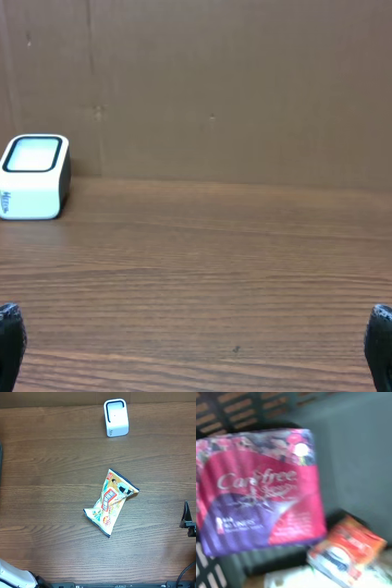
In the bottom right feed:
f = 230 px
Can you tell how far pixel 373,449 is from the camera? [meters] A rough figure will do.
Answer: 0.31 m
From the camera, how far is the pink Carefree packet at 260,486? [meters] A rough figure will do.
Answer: 0.23 m
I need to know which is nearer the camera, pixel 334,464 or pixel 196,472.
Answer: pixel 196,472
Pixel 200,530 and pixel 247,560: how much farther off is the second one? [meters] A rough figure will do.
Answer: 0.07 m
